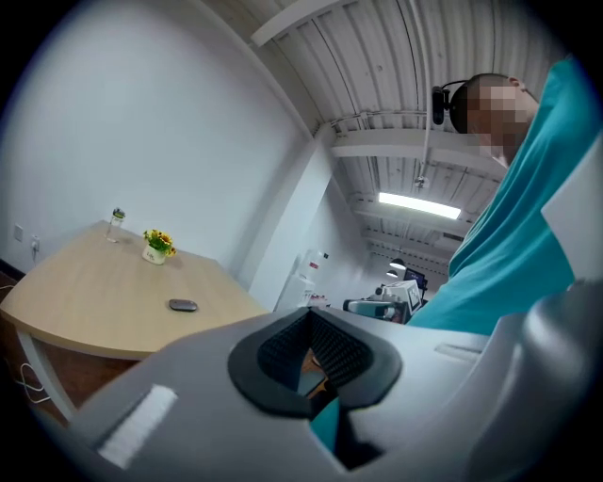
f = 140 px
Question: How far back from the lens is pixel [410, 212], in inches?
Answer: about 110.9 inches

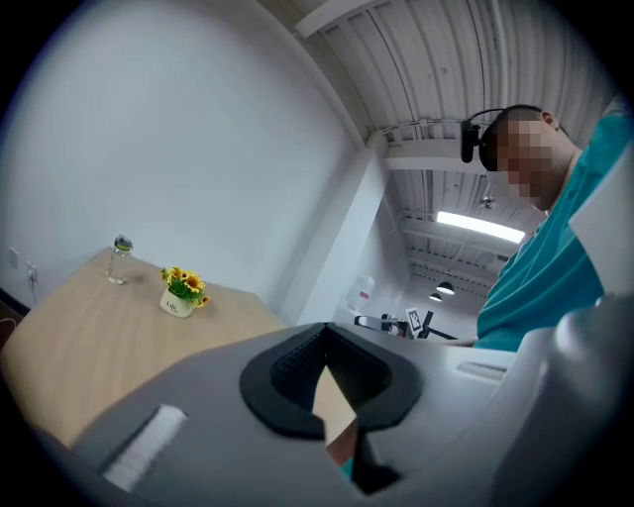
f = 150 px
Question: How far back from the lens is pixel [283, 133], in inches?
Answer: about 35.6 inches

